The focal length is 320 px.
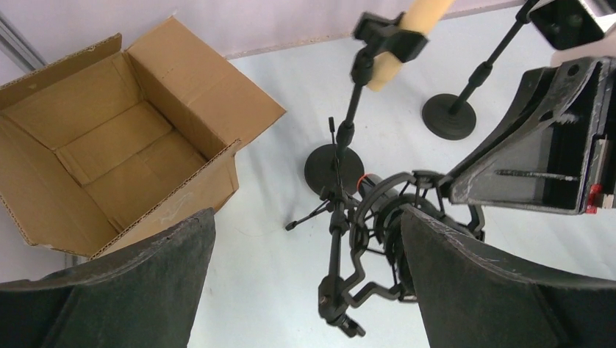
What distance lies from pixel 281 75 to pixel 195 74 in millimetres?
221

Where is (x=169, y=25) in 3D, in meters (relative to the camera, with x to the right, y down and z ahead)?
(-0.242, -0.260, 0.551)

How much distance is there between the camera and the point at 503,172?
213mm

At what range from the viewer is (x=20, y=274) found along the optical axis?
43.1 cm

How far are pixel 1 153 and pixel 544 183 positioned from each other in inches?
21.75

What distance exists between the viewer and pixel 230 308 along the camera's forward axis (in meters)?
0.480

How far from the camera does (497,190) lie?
0.706ft

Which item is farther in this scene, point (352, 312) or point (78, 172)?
point (78, 172)

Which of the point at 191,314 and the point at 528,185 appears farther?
the point at 528,185

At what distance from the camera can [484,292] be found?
0.255ft

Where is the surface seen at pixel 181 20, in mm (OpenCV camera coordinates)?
(-245, -299, 613)

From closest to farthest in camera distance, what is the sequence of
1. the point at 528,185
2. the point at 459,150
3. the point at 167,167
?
1. the point at 528,185
2. the point at 167,167
3. the point at 459,150

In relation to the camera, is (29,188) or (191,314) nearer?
(191,314)

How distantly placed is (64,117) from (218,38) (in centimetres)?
32.6

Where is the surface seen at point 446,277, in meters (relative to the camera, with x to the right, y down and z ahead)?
(0.044, 0.033, 0.099)

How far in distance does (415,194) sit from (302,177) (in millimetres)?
365

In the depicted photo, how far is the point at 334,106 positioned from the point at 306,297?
376 millimetres

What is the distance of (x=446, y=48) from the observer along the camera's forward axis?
29.44 inches

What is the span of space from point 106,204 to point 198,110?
9.10 inches

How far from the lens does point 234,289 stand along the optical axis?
0.492m

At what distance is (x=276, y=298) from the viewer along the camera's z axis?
0.489 m

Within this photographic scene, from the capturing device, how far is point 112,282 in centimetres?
7.3

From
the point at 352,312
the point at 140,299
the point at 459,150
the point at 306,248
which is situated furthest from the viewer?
the point at 459,150
